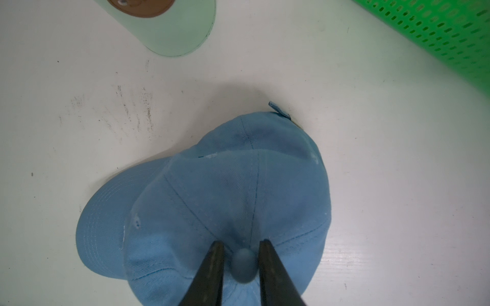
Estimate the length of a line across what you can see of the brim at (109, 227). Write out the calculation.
Real span ≈ 14.5 cm
Edge pixels: (93, 271), (133, 166)
Apparent span = √((133 − 93)² + (271 − 166)²) = 112 px
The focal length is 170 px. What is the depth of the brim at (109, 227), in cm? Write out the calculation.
Distance = focal length × real span ÷ apparent span = 170 × 14.5 ÷ 112 = 22.0 cm
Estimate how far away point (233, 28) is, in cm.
20.3
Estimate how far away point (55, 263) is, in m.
0.239
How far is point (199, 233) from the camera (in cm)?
9.9
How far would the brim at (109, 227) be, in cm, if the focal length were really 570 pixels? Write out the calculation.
Distance = focal length × real span ÷ apparent span = 570 × 14.5 ÷ 112 = 73.8 cm
